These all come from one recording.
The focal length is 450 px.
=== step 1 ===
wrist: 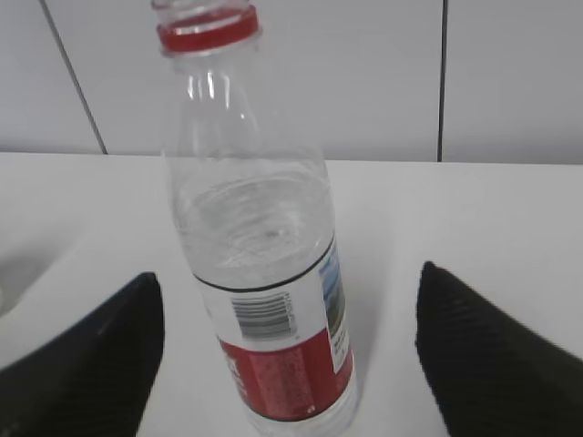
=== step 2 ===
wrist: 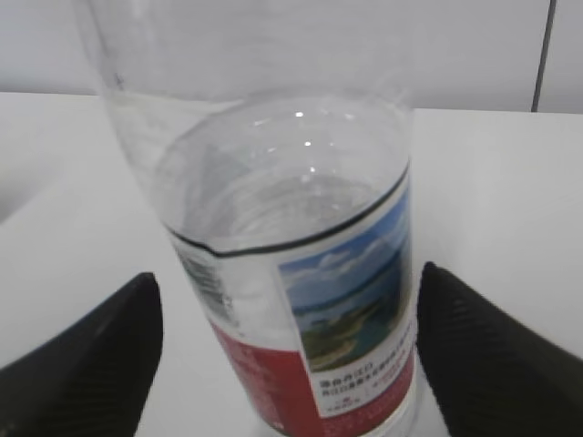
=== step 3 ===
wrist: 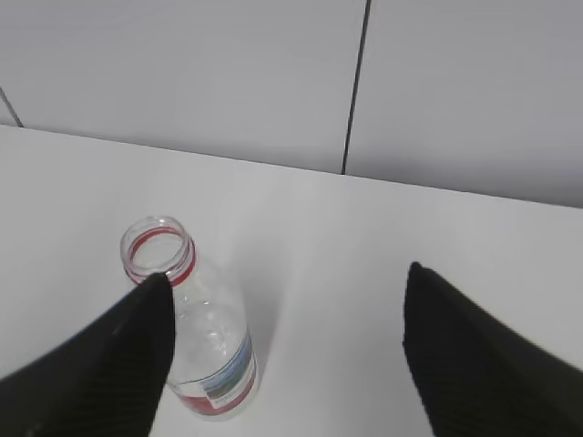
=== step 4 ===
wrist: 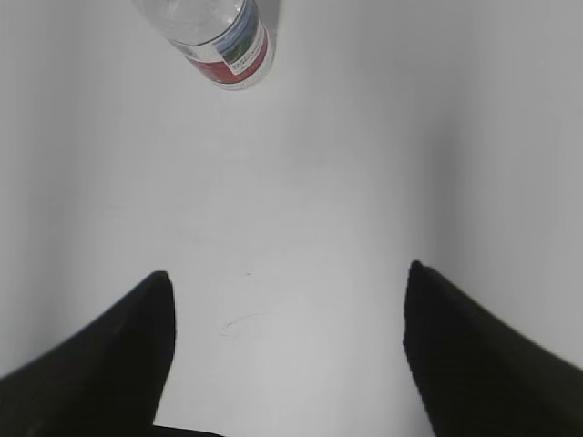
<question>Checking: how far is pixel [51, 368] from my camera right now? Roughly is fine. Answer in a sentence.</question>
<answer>Relative to the camera, pixel [51, 368] sits at a depth of 75 mm.</answer>
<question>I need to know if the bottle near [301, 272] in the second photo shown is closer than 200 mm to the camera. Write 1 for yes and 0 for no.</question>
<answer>1</answer>
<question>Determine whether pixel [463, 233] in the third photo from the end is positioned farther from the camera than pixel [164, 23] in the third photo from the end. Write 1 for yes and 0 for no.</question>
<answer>0</answer>
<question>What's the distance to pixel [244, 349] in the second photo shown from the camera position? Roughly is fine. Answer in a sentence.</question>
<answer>The range from the camera to pixel [244, 349] in the second photo shown is 118 mm.</answer>
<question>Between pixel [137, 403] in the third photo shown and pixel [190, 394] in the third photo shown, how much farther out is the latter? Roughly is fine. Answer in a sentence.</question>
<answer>The extra depth of pixel [190, 394] in the third photo shown over pixel [137, 403] in the third photo shown is 187 mm.</answer>
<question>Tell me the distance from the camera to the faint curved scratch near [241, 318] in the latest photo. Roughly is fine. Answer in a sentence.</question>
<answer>The distance between the lens and the faint curved scratch near [241, 318] in the latest photo is 391 mm.</answer>
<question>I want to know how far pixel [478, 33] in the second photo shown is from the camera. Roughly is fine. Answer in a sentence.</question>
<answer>Pixel [478, 33] in the second photo shown sits 318 mm from the camera.</answer>
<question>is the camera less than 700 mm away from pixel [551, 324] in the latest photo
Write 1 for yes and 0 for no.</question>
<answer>1</answer>
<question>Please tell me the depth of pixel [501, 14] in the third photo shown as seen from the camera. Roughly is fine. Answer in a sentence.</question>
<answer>Pixel [501, 14] in the third photo shown has a depth from the camera of 350 mm.</answer>
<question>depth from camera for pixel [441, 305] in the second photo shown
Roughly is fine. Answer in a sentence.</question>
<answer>The picture puts pixel [441, 305] in the second photo shown at a depth of 102 mm.</answer>
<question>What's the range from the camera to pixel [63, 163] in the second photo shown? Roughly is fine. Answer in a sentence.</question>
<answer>The picture puts pixel [63, 163] in the second photo shown at a depth of 395 mm.</answer>
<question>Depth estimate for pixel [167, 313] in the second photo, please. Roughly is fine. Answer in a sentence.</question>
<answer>Pixel [167, 313] in the second photo sits 242 mm from the camera.</answer>
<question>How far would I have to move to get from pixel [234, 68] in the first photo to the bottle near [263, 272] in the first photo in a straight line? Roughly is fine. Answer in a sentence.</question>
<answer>The 3D distance between pixel [234, 68] in the first photo and the bottle near [263, 272] in the first photo comes to 74 mm.</answer>
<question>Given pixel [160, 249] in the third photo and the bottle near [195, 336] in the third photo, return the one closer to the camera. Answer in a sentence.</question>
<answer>Of pixel [160, 249] in the third photo and the bottle near [195, 336] in the third photo, the lower depth value goes to pixel [160, 249] in the third photo.</answer>
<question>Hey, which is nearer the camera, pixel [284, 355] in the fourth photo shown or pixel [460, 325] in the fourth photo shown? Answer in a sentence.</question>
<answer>In the comparison between pixel [284, 355] in the fourth photo shown and pixel [460, 325] in the fourth photo shown, the closer to the camera is pixel [460, 325] in the fourth photo shown.</answer>
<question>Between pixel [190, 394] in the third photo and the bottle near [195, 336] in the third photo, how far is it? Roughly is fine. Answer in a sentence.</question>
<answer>A string stretched from the bottle near [195, 336] in the third photo to pixel [190, 394] in the third photo would measure 67 mm.</answer>
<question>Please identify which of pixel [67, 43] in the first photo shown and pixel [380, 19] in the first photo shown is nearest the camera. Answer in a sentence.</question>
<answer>Checking pixel [67, 43] in the first photo shown against pixel [380, 19] in the first photo shown, the one with less depth is pixel [380, 19] in the first photo shown.</answer>
